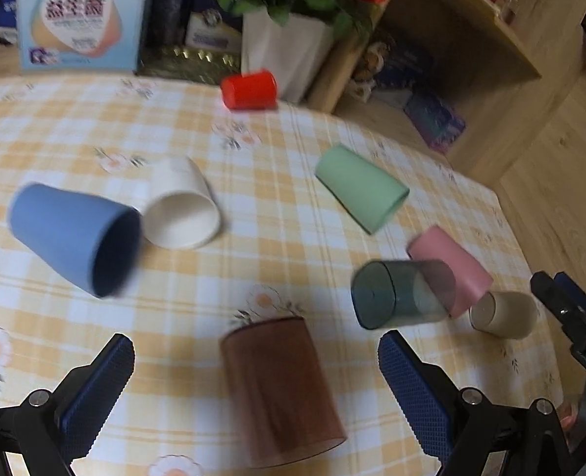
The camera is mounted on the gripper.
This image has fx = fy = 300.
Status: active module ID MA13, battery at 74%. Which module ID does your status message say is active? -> The active module ID is MA13.
depth check: the translucent brown cup at pixel <281, 392> beyond the dark teal cup at pixel <399, 294>? -> no
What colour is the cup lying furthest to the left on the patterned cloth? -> Blue.
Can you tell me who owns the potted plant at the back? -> No, I can't tell who owns the plant from what I see.
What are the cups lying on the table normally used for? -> Holding drinks.
